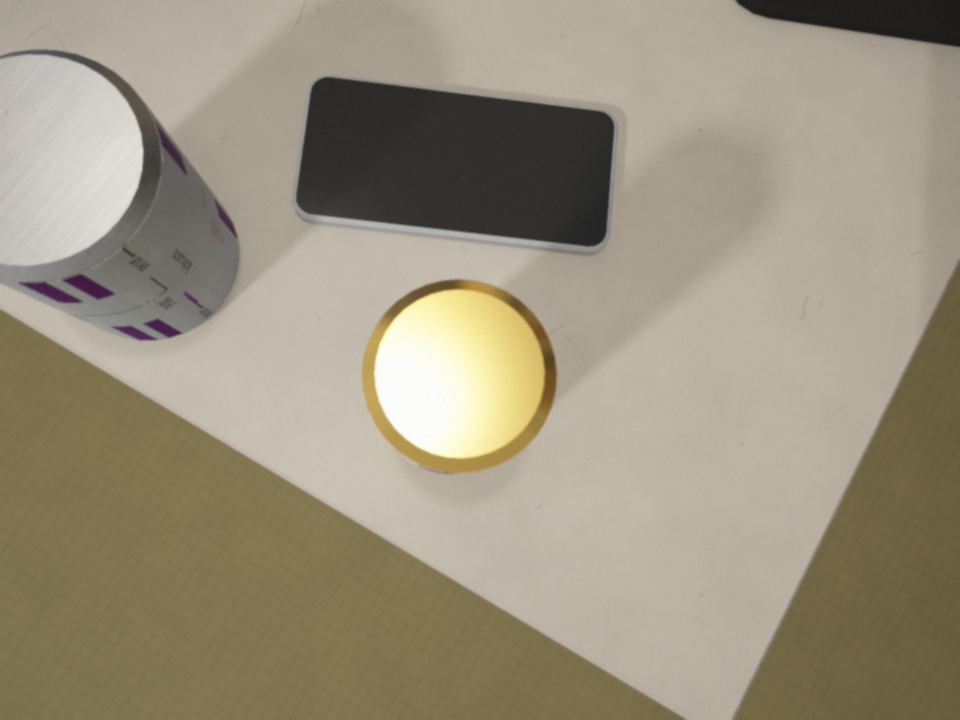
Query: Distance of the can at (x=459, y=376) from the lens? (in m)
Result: 0.21
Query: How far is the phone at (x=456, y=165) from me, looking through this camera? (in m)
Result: 0.35
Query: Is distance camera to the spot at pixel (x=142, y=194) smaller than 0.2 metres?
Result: no
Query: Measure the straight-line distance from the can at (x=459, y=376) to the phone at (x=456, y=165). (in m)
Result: 0.17
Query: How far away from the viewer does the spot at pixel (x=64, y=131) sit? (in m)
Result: 0.24
